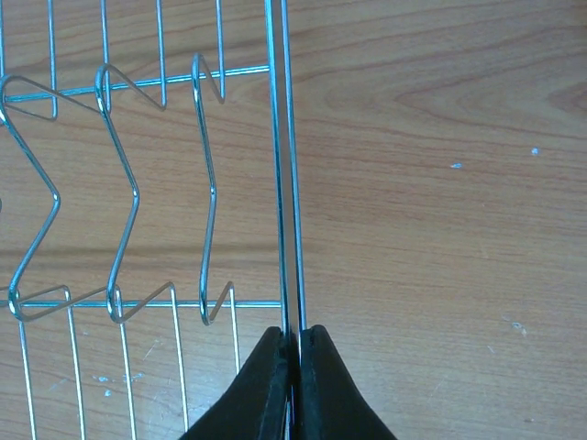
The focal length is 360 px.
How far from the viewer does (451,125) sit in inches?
6.86

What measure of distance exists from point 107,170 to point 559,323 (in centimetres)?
25.1

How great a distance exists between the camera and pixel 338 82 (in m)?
0.182

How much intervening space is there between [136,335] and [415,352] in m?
0.157

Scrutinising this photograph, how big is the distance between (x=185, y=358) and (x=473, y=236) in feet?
0.556

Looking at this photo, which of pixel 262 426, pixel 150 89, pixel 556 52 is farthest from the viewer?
pixel 150 89

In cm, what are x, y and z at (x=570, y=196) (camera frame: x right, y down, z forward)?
(13.1, -1.0, 16.7)

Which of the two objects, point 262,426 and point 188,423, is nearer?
point 262,426

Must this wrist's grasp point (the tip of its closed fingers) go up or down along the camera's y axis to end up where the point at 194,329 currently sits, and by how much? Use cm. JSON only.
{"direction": "down", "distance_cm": 3.1}

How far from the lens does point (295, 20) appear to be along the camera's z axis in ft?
0.604

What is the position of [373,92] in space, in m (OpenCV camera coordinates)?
(0.040, -0.063, 0.180)

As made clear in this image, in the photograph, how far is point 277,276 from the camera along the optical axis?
19.3cm

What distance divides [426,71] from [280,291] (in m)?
0.134

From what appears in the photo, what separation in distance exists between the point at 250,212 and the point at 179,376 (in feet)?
0.345

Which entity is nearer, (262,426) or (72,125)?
(262,426)

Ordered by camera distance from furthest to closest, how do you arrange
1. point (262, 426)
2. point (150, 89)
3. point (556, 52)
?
point (150, 89)
point (556, 52)
point (262, 426)

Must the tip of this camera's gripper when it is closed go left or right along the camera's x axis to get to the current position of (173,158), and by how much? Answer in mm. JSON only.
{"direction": "left", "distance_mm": 68}

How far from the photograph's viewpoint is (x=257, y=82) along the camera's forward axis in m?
0.189

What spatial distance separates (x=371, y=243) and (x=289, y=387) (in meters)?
0.115

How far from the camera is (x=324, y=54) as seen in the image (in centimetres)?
18.3

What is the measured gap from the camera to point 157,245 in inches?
8.05

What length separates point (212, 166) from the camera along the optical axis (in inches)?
7.71

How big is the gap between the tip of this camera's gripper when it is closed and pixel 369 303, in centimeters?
9.9

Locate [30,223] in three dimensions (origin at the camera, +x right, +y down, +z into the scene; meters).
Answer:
(-0.161, 0.003, 0.218)

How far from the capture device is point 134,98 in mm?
202

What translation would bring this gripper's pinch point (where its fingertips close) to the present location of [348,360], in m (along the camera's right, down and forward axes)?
(0.028, 0.043, 0.094)
